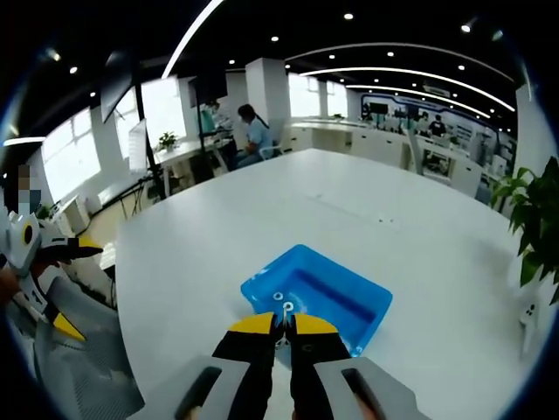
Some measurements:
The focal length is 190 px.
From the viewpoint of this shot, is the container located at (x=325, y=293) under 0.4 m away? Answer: Yes
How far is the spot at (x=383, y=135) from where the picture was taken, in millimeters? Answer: 1997 mm.
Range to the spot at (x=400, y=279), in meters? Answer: 0.270 m.
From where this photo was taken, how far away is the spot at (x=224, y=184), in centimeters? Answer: Maybe 70.7 cm.
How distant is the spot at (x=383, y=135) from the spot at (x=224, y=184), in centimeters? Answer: Looks like 227.1 cm.
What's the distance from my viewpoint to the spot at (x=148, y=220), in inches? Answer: Its depth is about 20.6 in.
